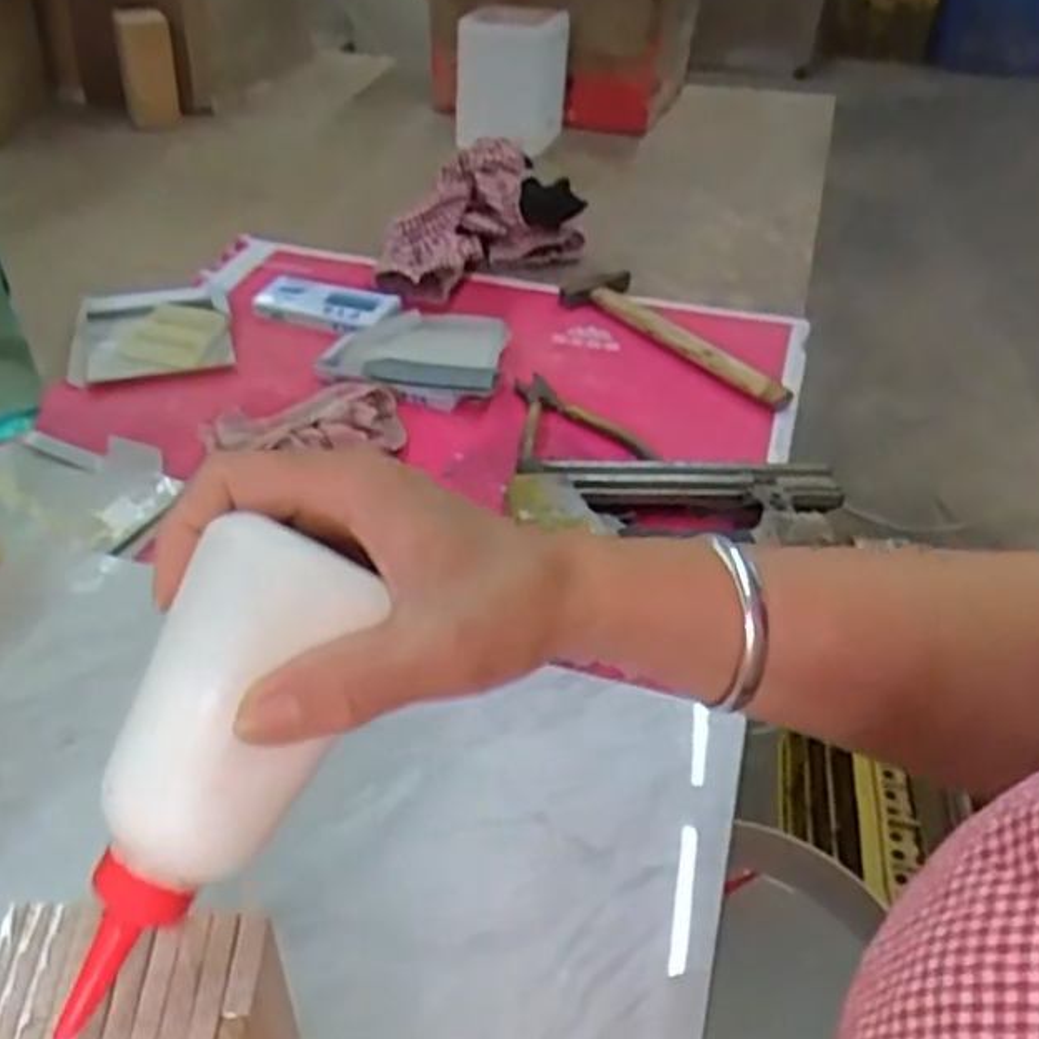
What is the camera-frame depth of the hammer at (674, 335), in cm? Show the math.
Edges: (565, 280), (792, 396)
Physical span across the line of sight ≈ 21.6 cm
Span in the image = √((792 − 565)² + (396 − 280)²) = 255 px
Focal length ≈ 1030 px
Depth = focal length × physical span ÷ span in the image = 1030 × 21.6 ÷ 255 = 87.2 cm
